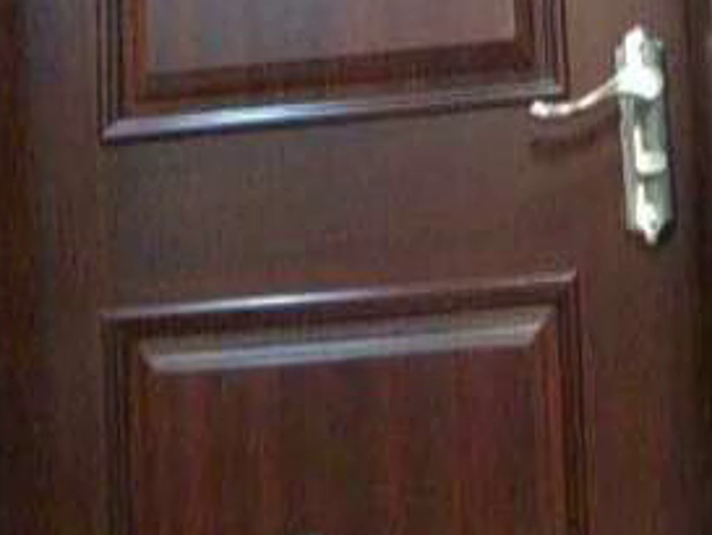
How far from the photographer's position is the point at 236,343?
820 millimetres

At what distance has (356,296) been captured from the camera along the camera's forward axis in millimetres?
801

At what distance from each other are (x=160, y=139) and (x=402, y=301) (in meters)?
0.259

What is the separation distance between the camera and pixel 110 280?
84.4 centimetres

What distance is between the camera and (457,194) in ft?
2.585

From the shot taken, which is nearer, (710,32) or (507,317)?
(710,32)

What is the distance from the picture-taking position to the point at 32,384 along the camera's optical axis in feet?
2.792

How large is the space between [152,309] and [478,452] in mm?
322

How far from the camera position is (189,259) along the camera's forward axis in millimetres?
832

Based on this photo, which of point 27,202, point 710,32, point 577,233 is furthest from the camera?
point 27,202

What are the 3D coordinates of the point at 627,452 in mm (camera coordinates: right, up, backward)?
(245, -126, -743)

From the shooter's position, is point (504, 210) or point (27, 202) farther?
point (27, 202)

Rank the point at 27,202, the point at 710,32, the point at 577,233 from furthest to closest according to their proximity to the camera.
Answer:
the point at 27,202, the point at 577,233, the point at 710,32

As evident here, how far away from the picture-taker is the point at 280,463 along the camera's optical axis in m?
0.806

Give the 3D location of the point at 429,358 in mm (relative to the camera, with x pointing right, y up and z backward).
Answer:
(69, -63, -785)

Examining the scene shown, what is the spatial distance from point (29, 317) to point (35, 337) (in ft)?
0.052

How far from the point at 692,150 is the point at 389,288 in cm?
29.2

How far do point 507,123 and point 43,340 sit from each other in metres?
0.462

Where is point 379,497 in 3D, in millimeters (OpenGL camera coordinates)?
(23, -159, -787)

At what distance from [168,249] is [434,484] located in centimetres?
29.9

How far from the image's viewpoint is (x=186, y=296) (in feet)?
2.724

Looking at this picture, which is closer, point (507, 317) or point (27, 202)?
point (507, 317)

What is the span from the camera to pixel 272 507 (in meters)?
0.806
